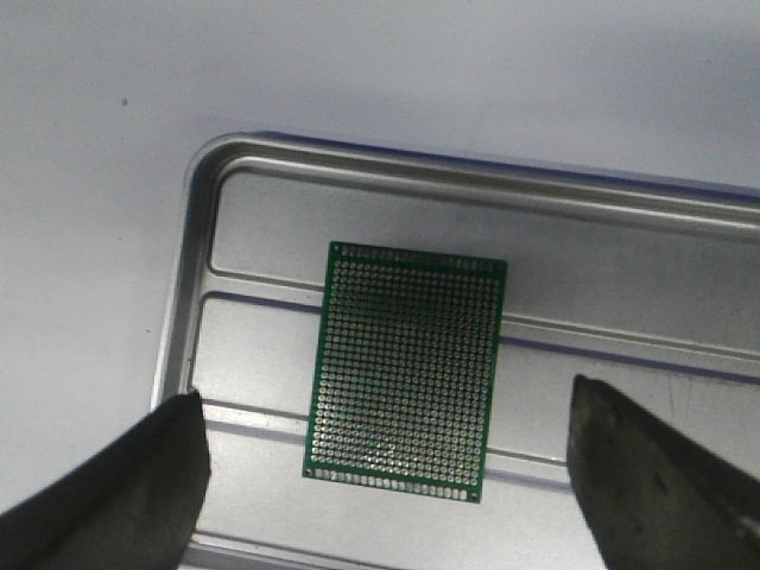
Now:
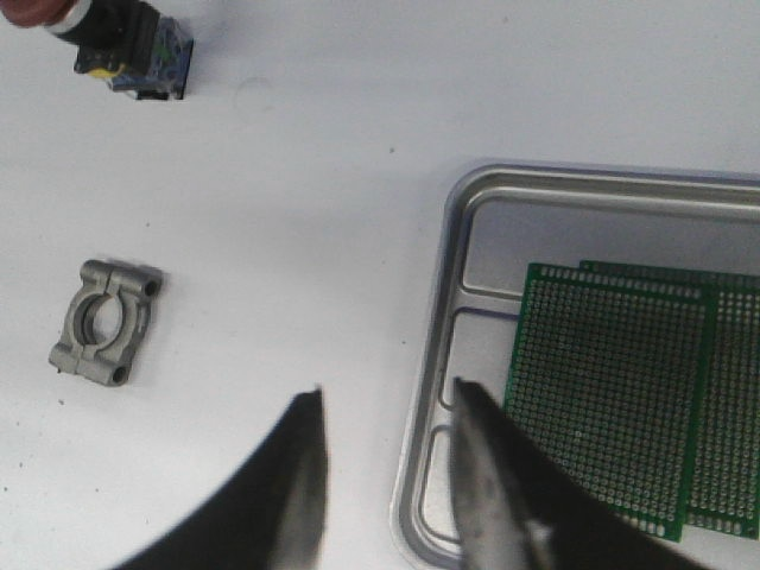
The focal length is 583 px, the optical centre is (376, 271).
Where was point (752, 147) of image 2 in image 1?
[493, 127]
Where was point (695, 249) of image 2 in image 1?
[437, 231]
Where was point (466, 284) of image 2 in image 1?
[214, 265]
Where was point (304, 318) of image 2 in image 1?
[27, 305]
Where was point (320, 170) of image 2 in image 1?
[34, 122]
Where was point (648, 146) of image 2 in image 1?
[399, 120]
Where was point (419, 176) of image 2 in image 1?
[159, 137]
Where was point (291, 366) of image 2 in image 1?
[14, 361]
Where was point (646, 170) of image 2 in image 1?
[395, 147]
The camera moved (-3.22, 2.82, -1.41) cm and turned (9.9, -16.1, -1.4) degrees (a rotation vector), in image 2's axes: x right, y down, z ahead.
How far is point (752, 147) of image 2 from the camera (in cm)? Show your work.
Same point in image 1: (493, 127)
Lens distortion: small
With the camera's turn undone = (493, 127) rotated by (-9.9, 16.1, 1.4) degrees = (675, 227)
Disparity in y = 227 − 147 = 80 px
Pixels from centre = 227 − 271 = -44 px
Depth = (focal length × move down − pixels from centre × move ahead) ÷ disparity = (583 × 2.82 − (-44) × (-1.41)) ÷ 80 = (1644.06 − 62.04) ÷ 80 = 1582.02 ÷ 80 = 19.8 cm
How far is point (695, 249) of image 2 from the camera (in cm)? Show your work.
Same point in image 1: (437, 231)
Lens distortion: small
With the camera's turn undone = (437, 231) rotated by (-9.9, 16.1, 1.4) degrees = (613, 337)
Disparity in y = 337 − 249 = 88 px
Pixels from centre = 337 − 271 = 66 px
Depth = (focal length × move down − pixels from centre × move ahead) ÷ disparity = (583 × 2.82 − 66 × (-1.41)) ÷ 88 = (1644.06 − (-93.06)) ÷ 88 = 1737.12 ÷ 88 = 19.7 cm
